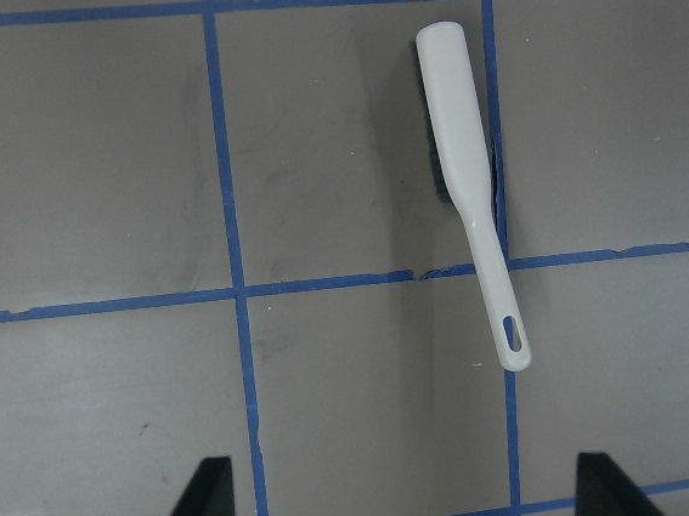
Q1. I want the one farther from the camera, the surface at column 23, row 35 or the surface at column 613, row 508.
A1. the surface at column 23, row 35

Q2. Please report the distance between the lens and the surface at column 192, row 103. No need to be exact.
A2. roughly 0.47 m

Q3. Checking: how far is the surface at column 660, row 282 from my camera right now? No need to be exact.
A3. roughly 0.52 m

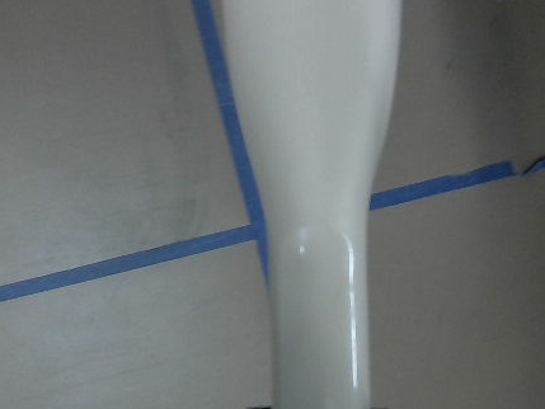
Q4. I want the one farther from the camera, the surface at column 118, row 264 or the surface at column 370, row 10.
A4. the surface at column 118, row 264

Q5. Please report the distance between the lens and the surface at column 316, row 17. No need to be exact.
A5. roughly 0.12 m

Q6. Checking: how far is the surface at column 418, row 32 from my camera right now? No need to be exact.
A6. roughly 0.31 m

